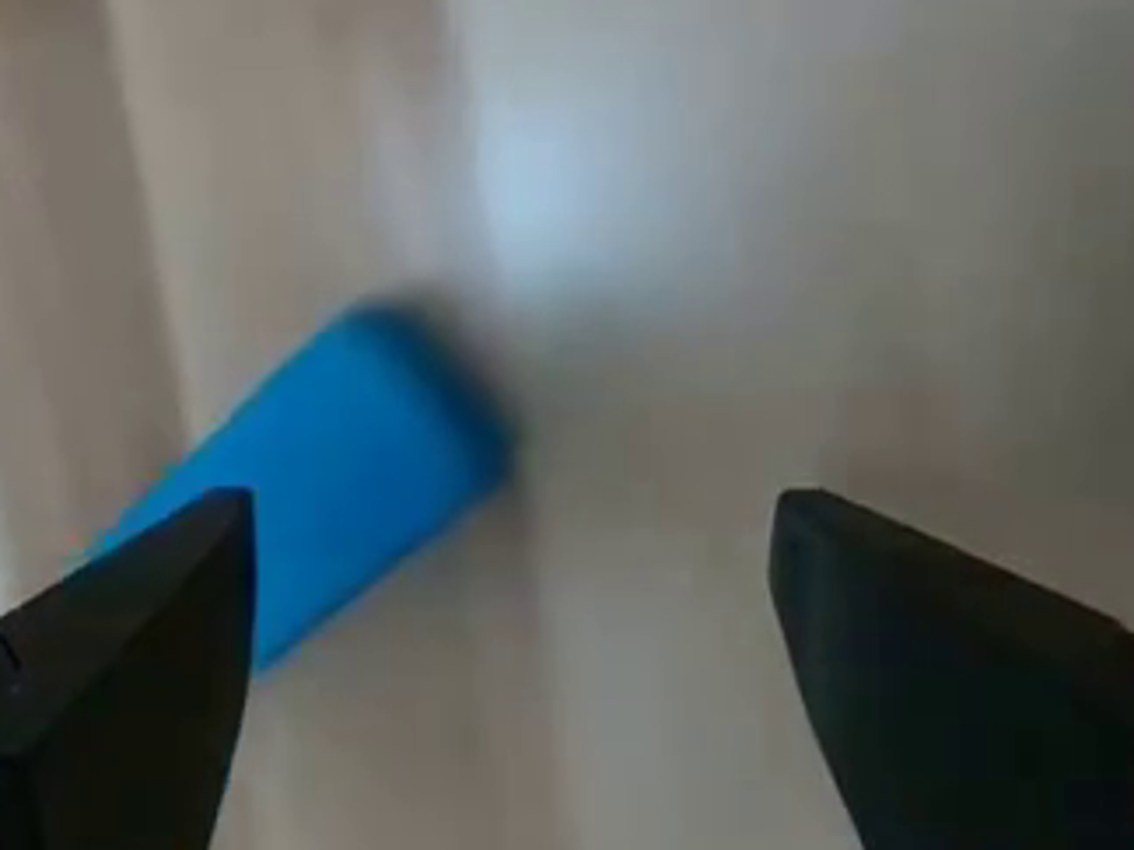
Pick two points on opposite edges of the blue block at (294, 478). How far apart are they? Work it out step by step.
Physical size ≈ 2.5 cm
Edges: (234, 410), (381, 575)
Size in the image = √((381 - 234)² + (575 - 410)²) = 221 px
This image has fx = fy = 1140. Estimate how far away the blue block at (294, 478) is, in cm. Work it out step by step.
Depth = focal length · physical size / size in the image = 1140 · 2.5 / 221 = 12.9 cm
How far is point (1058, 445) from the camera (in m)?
0.110
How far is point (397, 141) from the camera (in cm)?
12.9
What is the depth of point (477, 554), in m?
0.132
